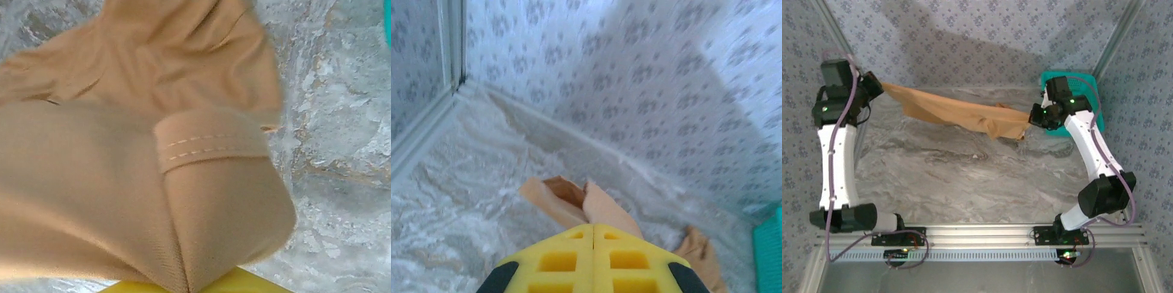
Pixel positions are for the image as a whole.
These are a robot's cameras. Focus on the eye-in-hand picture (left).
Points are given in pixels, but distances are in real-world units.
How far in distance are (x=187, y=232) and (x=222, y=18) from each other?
27.2cm

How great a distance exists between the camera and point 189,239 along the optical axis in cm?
8.2

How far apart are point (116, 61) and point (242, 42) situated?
133 mm

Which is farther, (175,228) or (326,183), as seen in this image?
(326,183)

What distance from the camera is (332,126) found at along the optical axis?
0.941 ft

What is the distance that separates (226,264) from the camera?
82mm

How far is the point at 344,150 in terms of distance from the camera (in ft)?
0.93

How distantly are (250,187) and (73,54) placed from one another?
33.7 centimetres

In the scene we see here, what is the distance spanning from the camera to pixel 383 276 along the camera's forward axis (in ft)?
0.91

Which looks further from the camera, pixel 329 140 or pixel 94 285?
pixel 94 285

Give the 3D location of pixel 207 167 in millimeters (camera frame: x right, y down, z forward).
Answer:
(3, 6, 97)

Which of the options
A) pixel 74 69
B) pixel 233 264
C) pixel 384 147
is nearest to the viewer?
pixel 233 264

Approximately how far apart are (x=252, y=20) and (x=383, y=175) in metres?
0.17

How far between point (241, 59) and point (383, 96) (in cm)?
12.1

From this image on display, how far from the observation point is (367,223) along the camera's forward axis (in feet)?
0.92

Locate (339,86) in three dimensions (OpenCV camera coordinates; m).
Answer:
(0.120, -0.050, 0.284)

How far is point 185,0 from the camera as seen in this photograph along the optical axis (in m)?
0.32

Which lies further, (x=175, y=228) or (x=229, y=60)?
(x=229, y=60)

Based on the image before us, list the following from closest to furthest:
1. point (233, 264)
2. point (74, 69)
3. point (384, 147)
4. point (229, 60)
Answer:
point (233, 264) → point (384, 147) → point (229, 60) → point (74, 69)

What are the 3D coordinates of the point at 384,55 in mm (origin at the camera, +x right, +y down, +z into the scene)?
(152, -73, 272)

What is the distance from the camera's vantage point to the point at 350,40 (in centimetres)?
28.0

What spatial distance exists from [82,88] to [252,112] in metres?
0.18

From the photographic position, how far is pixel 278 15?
29.9cm
